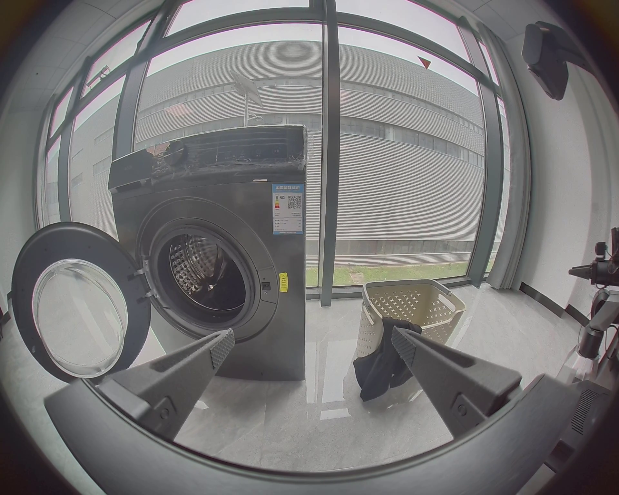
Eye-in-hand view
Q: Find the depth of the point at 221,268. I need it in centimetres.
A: 53.8 centimetres
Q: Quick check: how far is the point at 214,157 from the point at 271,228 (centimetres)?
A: 19.9 centimetres
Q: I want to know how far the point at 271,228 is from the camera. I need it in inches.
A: 14.3 inches
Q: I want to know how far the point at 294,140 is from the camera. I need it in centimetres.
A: 31.0 centimetres
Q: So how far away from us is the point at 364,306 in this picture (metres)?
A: 0.585 metres
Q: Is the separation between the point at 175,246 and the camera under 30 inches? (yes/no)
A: yes
